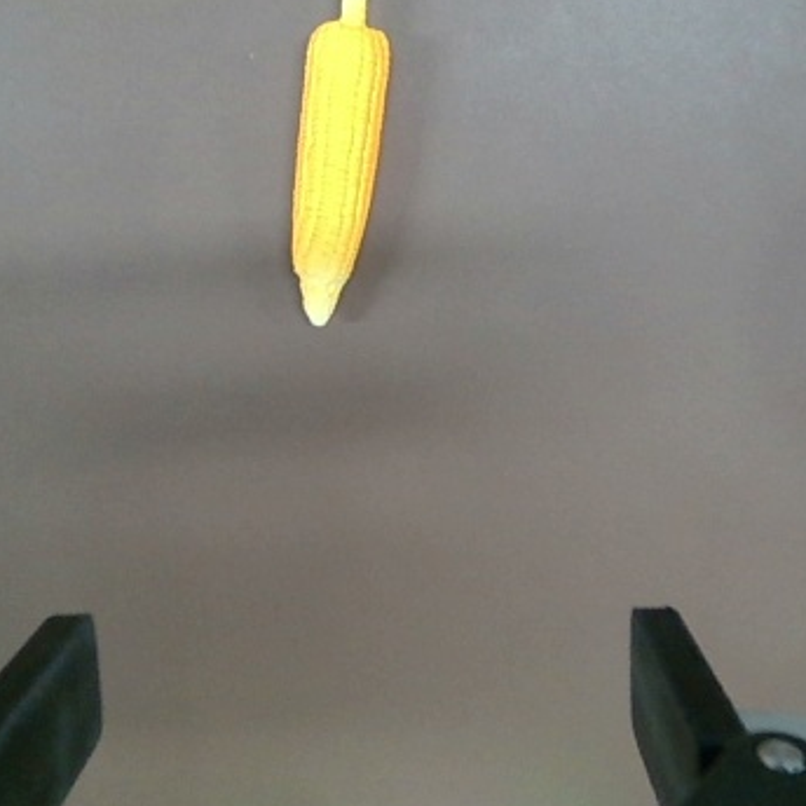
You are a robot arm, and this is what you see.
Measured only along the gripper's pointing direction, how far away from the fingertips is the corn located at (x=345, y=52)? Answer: 373 millimetres.
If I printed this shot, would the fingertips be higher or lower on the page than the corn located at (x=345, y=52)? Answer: Lower.
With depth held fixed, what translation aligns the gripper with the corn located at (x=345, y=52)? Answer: Left: 32 millimetres / up: 154 millimetres.
